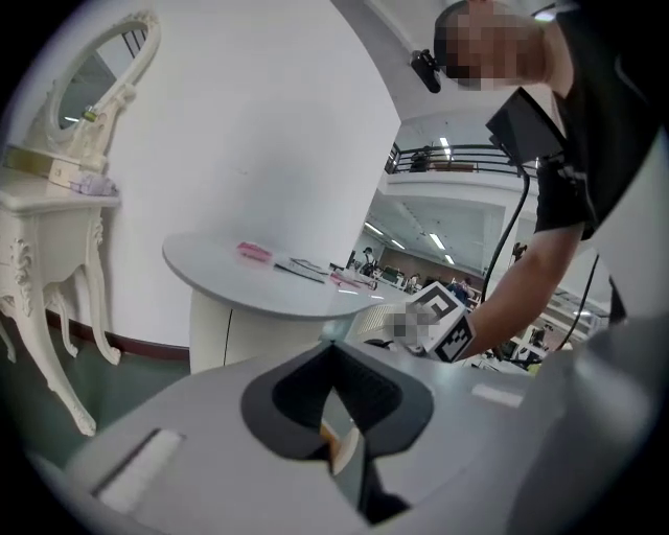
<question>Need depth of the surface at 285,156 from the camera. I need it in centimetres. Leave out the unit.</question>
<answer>64.9</answer>
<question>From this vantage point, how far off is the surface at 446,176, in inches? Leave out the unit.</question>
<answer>79.3</answer>
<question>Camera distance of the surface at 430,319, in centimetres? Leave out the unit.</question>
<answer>15.6</answer>
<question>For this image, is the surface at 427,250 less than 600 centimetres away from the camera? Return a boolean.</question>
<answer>true</answer>
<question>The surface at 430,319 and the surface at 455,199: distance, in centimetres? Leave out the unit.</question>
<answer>279.3</answer>
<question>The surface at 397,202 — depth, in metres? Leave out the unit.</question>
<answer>3.187</answer>
